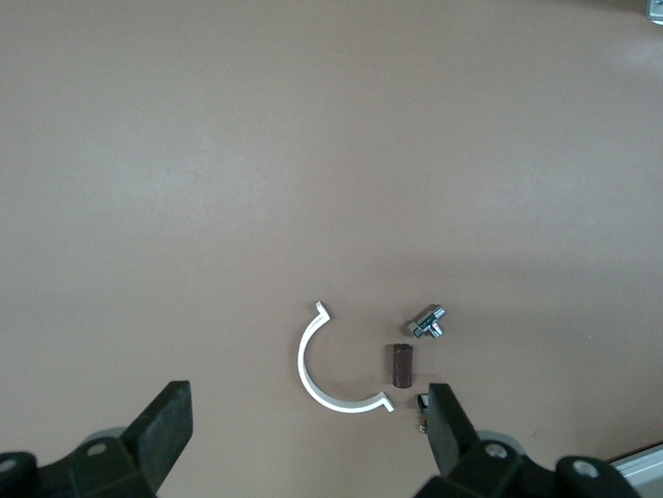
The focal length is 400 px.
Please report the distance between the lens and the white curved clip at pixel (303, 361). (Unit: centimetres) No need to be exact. 60 cm, roughly.
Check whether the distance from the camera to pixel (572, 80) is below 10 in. no
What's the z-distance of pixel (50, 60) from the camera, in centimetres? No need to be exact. 57 cm.
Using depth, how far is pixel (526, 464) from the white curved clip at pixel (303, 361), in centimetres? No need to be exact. Around 52 cm.
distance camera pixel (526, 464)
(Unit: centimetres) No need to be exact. 10 cm.
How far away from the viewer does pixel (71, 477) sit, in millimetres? 96 mm, roughly.
